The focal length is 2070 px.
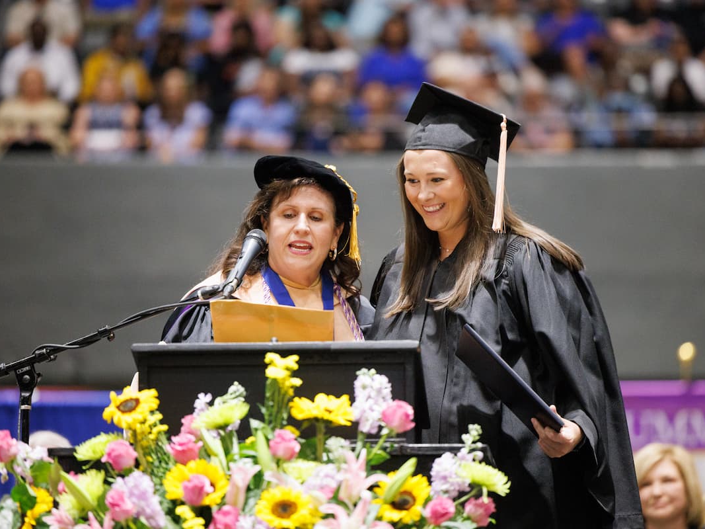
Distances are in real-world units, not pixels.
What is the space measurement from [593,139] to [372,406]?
10027 mm

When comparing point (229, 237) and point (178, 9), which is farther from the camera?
point (178, 9)

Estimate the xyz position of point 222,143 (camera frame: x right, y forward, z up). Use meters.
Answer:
(-0.87, 13.80, 0.81)

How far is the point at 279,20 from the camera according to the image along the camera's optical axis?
1573cm

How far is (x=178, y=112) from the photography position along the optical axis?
1412cm

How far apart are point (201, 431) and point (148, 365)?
60cm

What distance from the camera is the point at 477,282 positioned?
18.8 feet

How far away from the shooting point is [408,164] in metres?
5.94

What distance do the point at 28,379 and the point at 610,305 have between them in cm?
854

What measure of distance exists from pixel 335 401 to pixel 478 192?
81.8 inches

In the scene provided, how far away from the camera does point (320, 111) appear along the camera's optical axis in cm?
1367

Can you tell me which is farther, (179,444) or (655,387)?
(655,387)

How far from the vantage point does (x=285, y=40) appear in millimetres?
15458

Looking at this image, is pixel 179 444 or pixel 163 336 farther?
pixel 163 336

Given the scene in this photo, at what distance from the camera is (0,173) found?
13316mm

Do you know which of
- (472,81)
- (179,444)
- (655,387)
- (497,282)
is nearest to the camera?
(179,444)

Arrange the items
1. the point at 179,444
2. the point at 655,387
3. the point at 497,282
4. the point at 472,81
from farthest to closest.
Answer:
1. the point at 472,81
2. the point at 655,387
3. the point at 497,282
4. the point at 179,444

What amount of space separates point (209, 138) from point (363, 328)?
7.54m

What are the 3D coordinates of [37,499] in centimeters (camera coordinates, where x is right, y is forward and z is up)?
(-61, 404, -46)

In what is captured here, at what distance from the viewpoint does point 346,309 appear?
6559 mm

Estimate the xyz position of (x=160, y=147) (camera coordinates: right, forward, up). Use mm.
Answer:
(-1283, 13839, 785)

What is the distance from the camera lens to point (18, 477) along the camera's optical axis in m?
4.10

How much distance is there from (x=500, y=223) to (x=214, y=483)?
210 centimetres
